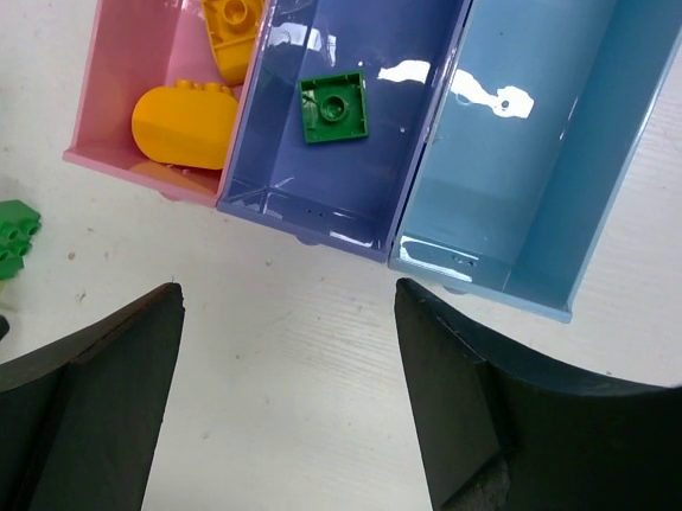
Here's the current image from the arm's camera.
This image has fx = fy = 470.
To look directly at the pink plastic bin at [151, 42], should a person sharing the camera's viewpoint turn right or left?
left

Want the pink plastic bin at [151, 42] closer to the image centre? Push it from which side, left or right?
left

